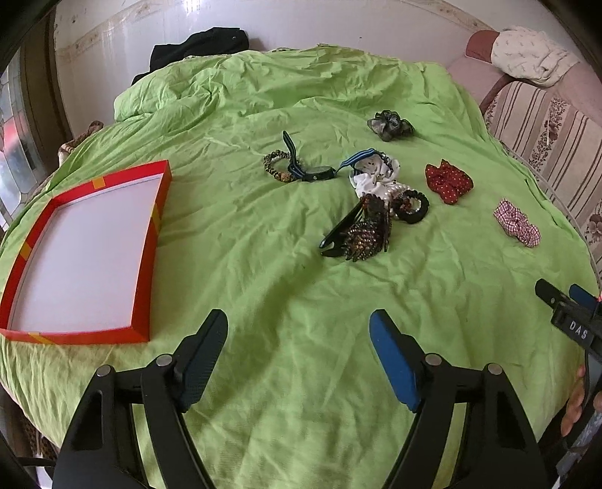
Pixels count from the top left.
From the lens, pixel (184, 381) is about 0.062 m away.
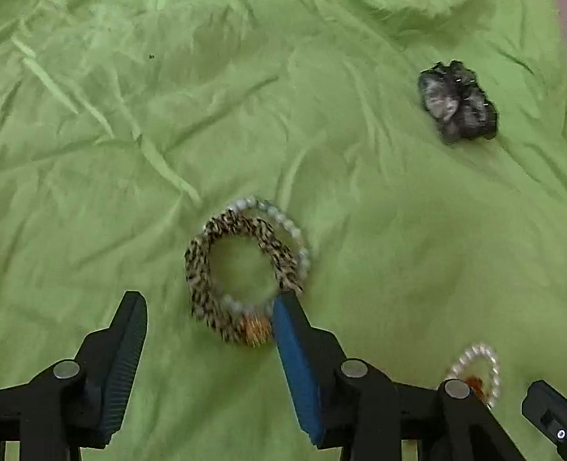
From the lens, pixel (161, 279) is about 0.145 m away.
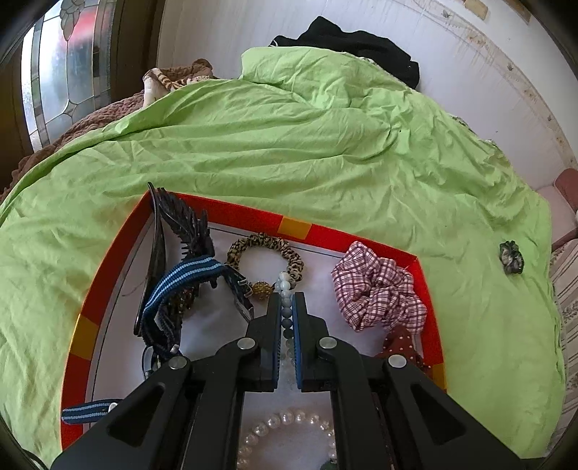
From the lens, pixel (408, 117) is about 0.362 m away.
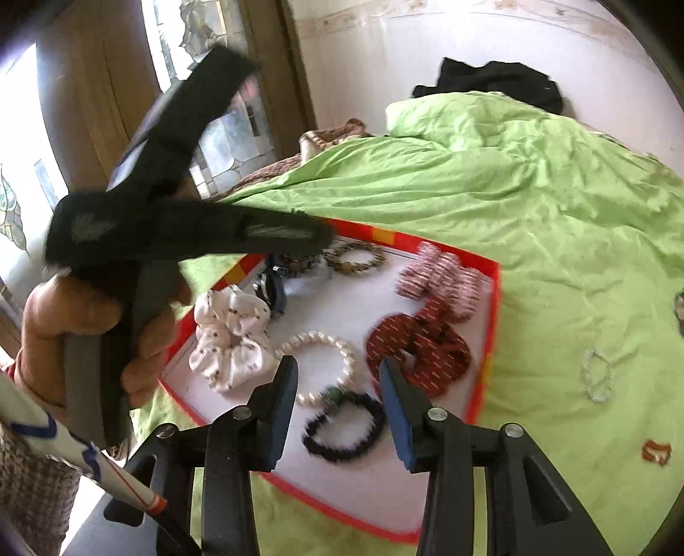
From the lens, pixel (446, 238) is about 0.315 m away.
